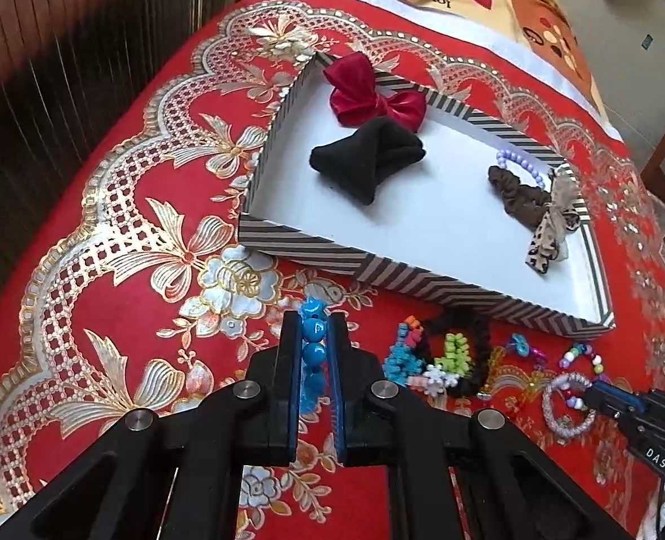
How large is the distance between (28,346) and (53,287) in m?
0.043

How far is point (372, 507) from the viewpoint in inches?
6.64

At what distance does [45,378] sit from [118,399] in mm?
52

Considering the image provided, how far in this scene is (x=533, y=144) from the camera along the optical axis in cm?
34.2

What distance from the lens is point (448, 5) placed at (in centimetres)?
41.8

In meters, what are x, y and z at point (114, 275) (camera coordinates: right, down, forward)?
(-0.138, 0.006, 0.190)

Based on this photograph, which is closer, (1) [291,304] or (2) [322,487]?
(2) [322,487]

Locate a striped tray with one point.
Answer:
[372, 268]

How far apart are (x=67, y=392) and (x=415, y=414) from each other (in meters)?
0.194

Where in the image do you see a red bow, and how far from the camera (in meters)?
(375,99), 0.305 meters

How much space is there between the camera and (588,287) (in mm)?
280

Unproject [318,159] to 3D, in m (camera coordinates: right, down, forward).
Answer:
(-0.009, -0.079, 0.241)

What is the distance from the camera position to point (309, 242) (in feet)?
0.649

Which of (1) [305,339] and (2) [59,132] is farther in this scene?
(2) [59,132]

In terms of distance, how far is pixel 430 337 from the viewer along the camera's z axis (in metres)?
0.221

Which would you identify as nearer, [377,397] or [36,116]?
[377,397]

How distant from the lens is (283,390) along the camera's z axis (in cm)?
7.7

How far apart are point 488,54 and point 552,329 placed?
408mm

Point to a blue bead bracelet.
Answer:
(314,358)

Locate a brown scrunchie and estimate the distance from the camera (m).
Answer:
(519, 197), 0.301 m

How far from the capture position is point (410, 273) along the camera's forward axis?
0.677 ft
